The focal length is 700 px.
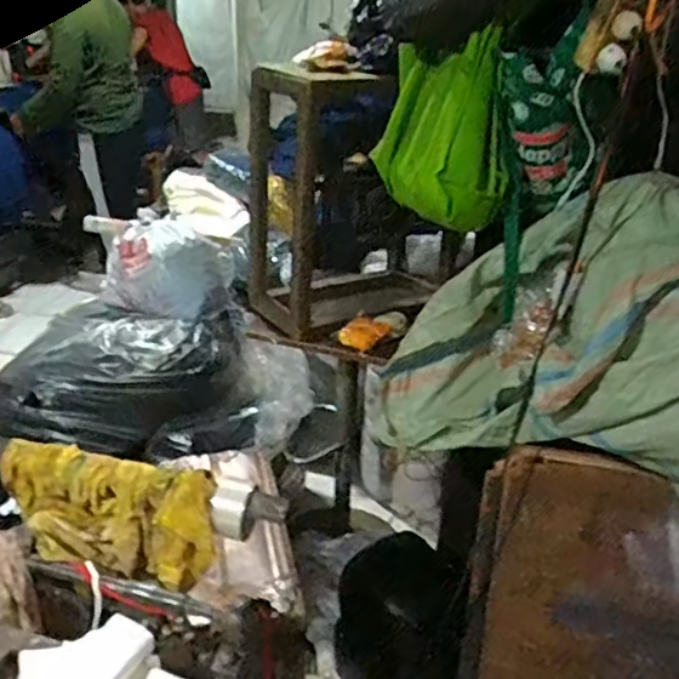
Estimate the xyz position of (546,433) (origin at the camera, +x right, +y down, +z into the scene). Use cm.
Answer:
(34.3, 15.6, 116.3)

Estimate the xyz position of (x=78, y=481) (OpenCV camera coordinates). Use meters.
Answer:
(-0.393, 0.214, 1.054)

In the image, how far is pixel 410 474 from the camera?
2137mm

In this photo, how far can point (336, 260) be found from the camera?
2037mm

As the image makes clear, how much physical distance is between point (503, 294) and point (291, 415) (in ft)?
2.678

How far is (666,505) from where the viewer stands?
1156mm

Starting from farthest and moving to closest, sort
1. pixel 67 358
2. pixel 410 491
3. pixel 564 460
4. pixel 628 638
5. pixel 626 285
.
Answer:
1. pixel 410 491
2. pixel 67 358
3. pixel 628 638
4. pixel 564 460
5. pixel 626 285

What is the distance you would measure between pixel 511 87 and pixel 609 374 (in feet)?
1.475

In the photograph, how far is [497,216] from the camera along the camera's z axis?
45.45 inches

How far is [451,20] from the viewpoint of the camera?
111.3 cm

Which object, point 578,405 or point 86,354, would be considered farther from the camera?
point 86,354

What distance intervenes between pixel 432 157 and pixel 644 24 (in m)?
0.350

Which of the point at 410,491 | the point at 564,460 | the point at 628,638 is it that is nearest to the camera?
the point at 564,460

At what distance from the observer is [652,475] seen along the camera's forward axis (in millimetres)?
1120

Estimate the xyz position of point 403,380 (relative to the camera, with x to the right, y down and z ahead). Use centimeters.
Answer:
(12.2, 7.8, 134.2)

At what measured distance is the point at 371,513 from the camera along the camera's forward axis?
2.292 m

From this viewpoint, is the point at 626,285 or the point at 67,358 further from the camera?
the point at 67,358

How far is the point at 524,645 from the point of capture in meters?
1.375

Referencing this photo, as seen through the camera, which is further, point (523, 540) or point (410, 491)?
point (410, 491)

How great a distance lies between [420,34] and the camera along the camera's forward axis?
1164mm

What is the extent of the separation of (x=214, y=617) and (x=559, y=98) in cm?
87.2

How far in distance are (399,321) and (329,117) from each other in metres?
0.530

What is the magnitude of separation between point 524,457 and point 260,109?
924mm
